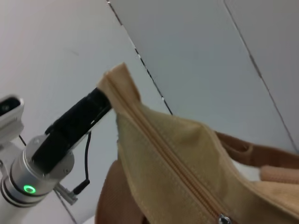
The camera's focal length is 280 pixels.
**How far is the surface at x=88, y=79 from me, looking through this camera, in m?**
0.798

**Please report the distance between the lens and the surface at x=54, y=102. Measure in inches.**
30.4

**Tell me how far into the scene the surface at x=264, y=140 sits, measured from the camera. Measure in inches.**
22.9

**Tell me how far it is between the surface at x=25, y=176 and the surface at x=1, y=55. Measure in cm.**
54.5

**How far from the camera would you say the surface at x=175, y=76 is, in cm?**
73.3

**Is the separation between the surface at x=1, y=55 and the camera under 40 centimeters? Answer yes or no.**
no

